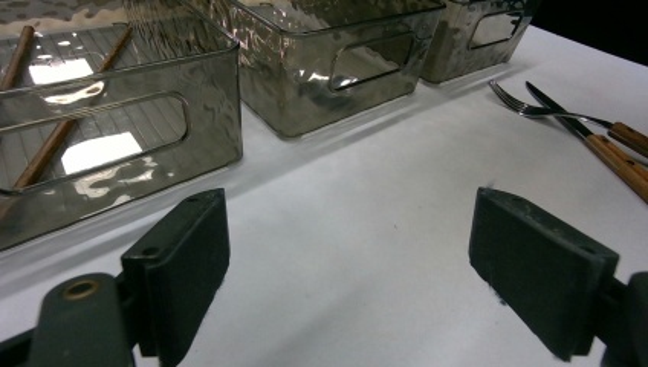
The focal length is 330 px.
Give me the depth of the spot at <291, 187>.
20.9 cm
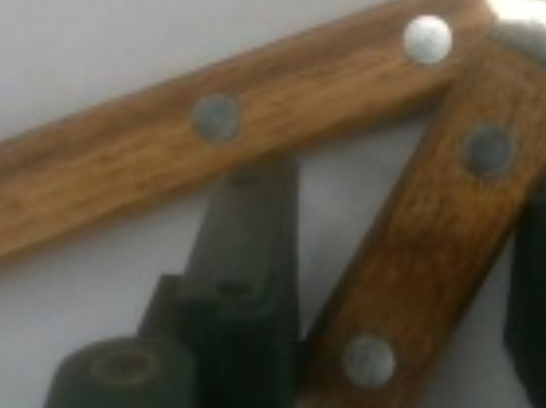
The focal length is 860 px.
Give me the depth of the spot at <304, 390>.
9.9 cm
